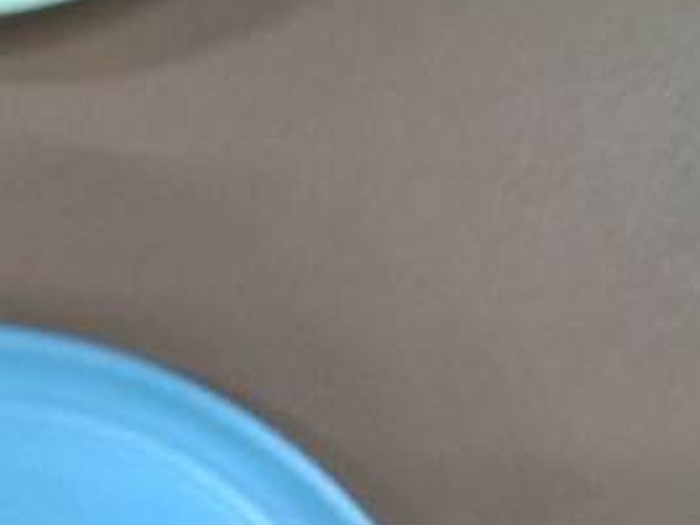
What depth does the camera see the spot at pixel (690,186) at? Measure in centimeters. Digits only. 20.4
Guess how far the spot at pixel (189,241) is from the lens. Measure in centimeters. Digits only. 19.5
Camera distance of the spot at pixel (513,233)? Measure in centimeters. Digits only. 20.1
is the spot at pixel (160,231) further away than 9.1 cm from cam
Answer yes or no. Yes
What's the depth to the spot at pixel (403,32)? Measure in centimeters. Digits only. 19.9
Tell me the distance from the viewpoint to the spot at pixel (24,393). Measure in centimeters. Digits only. 17.9
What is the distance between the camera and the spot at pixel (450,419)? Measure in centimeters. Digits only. 20.0
